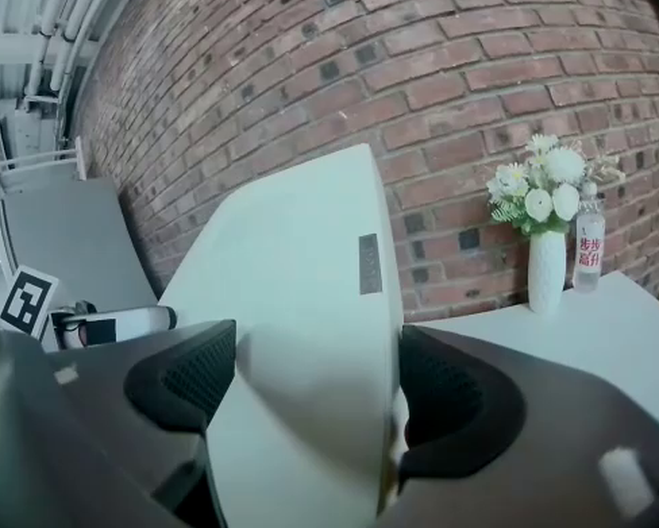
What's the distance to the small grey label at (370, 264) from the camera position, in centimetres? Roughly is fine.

10 centimetres

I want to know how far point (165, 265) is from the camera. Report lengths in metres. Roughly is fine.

0.75 metres

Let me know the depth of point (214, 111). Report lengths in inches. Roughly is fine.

16 inches

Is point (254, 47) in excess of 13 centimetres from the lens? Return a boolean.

True

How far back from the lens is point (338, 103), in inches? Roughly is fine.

13 inches

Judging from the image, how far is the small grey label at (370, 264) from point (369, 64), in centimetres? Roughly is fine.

41 centimetres

